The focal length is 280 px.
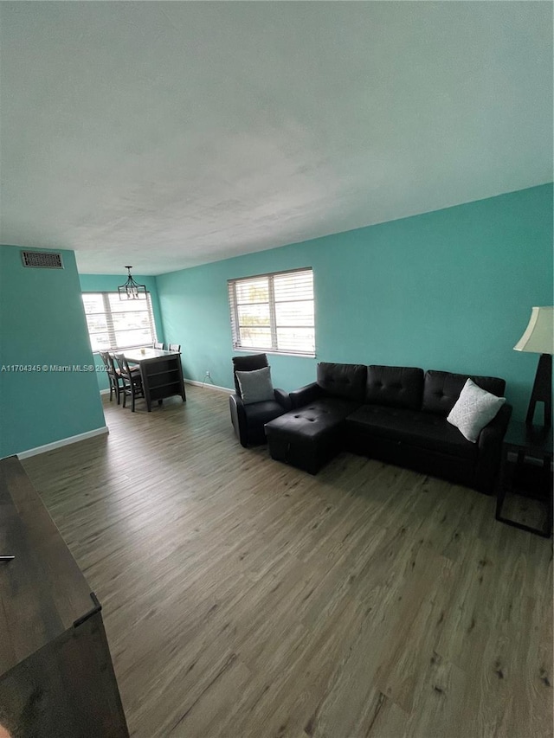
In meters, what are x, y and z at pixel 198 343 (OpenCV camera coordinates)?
(-1.76, -0.58, 6.35)

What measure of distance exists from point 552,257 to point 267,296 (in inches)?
138

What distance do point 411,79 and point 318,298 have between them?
293 centimetres

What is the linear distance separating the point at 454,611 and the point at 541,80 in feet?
8.53

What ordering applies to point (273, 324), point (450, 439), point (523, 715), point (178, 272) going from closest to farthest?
point (523, 715) < point (450, 439) < point (273, 324) < point (178, 272)

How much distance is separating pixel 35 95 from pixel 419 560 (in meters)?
3.10

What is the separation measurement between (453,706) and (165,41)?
276 cm

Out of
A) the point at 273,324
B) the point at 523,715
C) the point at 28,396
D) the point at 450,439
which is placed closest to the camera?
the point at 523,715

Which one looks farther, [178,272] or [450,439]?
[178,272]

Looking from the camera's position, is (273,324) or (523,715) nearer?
(523,715)

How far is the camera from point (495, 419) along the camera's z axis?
245cm

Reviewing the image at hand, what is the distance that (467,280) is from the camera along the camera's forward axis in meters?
2.89

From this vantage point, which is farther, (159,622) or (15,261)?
(15,261)

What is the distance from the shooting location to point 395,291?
3404 mm

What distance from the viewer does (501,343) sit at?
110 inches

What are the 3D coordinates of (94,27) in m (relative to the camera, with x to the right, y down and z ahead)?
(-0.57, -1.07, 0.89)

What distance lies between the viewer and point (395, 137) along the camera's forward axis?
1605mm

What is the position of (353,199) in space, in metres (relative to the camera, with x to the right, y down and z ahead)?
(0.69, -1.54, 2.56)

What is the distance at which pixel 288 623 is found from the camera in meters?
1.53

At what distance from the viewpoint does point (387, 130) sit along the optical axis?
153 centimetres

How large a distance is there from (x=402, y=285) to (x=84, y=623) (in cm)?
367

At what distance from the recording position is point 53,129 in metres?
1.34

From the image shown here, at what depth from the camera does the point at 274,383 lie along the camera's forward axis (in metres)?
5.05
